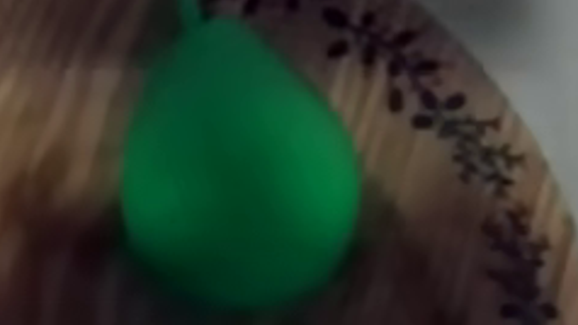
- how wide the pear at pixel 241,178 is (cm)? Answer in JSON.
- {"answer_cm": 6.1}
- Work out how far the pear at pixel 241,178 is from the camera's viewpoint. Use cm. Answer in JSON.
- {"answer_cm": 22.3}
